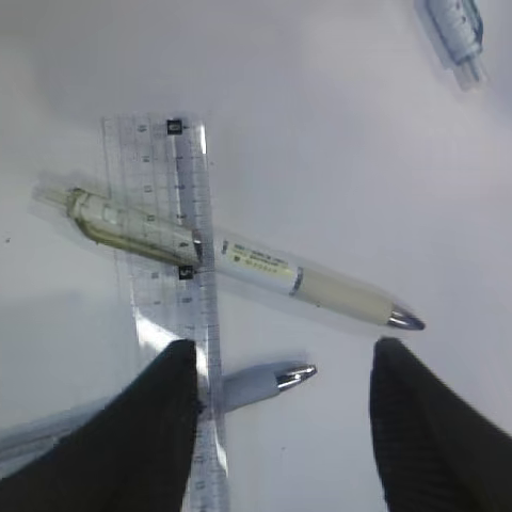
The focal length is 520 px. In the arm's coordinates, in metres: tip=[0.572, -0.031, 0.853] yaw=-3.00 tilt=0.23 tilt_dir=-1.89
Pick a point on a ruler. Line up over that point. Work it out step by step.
Ruler: at (155, 154)
Spot straight below the gripper: (261, 290)
Error right in the image ≈ -0.038 m
Error up in the image ≈ 0.051 m
Image right, in the arm's axes = (cos(yaw), sin(yaw)) = (cos(-3.00), sin(-3.00)) = (-0.990, -0.141)
Image up, in the arm's axes = (-sin(yaw), cos(yaw)) = (0.141, -0.990)
Move = error right · image right + error up · image up = -0.038 · (-0.990, -0.141) + 0.051 · (0.141, -0.990) = (0.045, -0.045) m
Target = tip + move = (0.572, -0.031) + (0.045, -0.045) = (0.617, -0.076) m
Distance to move = √(0.045² + (-0.045)²) = 0.064 m
Already lined up (within 0.02 m)? 0.064 ≥ 0.02, so no
